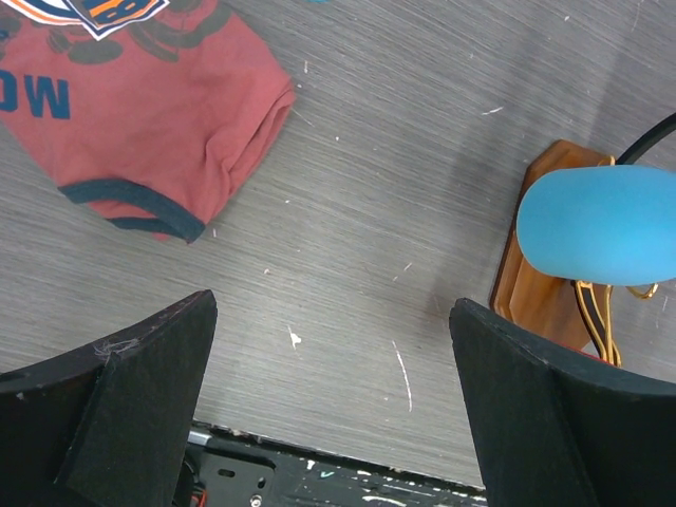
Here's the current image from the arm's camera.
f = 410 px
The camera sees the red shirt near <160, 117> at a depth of 0.30 metres.
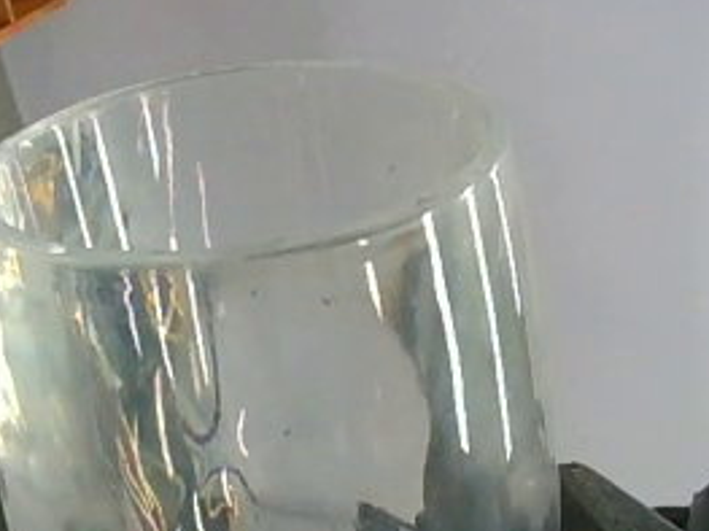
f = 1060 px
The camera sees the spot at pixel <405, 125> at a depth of 0.13 metres.
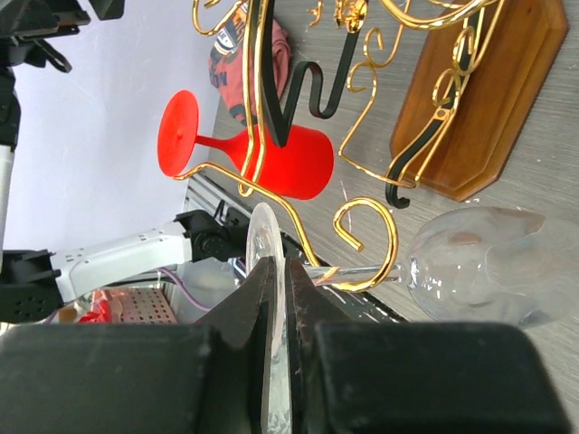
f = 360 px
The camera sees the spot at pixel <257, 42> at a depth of 0.21 metres.
